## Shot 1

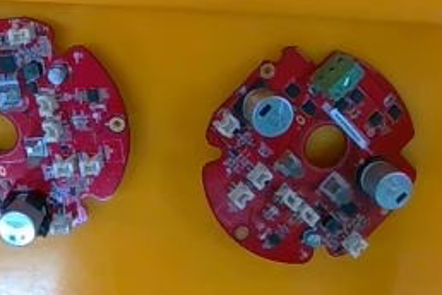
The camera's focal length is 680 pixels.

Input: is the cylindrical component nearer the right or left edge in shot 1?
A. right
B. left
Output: A
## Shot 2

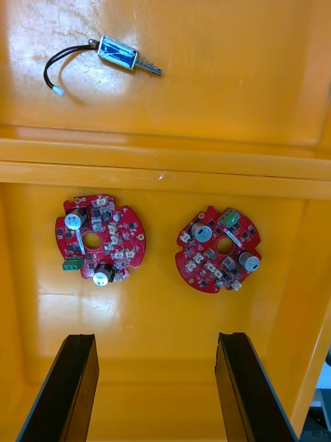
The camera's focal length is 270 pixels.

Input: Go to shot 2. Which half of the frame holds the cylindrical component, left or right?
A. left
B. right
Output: B
